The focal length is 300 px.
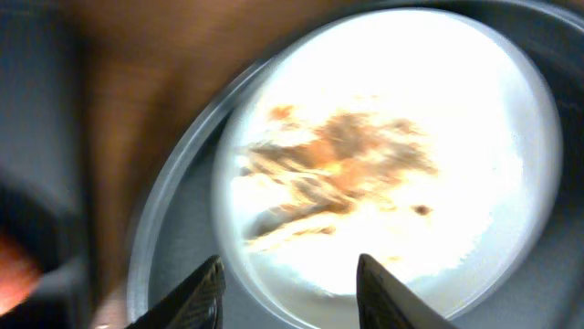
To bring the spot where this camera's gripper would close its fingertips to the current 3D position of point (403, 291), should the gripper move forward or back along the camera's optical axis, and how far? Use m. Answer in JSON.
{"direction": "back", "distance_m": 0.027}

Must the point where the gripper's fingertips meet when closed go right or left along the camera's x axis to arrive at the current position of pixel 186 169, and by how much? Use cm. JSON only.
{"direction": "left", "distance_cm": 5.6}

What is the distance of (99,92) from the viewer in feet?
0.482

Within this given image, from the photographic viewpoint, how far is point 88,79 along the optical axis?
145mm

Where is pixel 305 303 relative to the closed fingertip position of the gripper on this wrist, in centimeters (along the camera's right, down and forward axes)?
(0.9, 5.5, 9.4)

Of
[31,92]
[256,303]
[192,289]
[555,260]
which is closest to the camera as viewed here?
[192,289]

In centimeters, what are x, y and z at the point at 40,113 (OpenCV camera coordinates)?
(-12.5, -2.5, 14.5)

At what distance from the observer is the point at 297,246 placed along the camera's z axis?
17.9cm

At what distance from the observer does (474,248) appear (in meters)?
0.202

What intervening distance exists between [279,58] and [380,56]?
2.17 inches

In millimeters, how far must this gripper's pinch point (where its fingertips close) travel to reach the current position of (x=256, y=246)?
83

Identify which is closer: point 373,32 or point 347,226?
point 373,32

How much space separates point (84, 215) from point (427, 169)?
0.651 feet

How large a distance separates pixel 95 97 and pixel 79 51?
2.2cm

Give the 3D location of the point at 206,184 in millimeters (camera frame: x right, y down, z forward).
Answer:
(-47, 10, 163)

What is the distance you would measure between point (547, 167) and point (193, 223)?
22.8 centimetres

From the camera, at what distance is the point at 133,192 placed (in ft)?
0.527

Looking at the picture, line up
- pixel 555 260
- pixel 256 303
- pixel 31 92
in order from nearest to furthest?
1. pixel 31 92
2. pixel 256 303
3. pixel 555 260

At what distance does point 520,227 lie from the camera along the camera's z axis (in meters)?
0.203

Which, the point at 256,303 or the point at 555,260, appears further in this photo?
the point at 555,260

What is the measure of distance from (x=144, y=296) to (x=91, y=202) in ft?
0.207

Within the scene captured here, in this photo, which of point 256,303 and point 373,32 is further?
point 256,303

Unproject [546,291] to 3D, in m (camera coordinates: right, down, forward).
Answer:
(0.192, 0.095, 0.222)

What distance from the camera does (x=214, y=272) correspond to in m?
0.084

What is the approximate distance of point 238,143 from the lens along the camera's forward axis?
15.9 cm

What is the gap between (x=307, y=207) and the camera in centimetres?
17.3

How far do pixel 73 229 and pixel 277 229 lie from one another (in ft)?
0.368
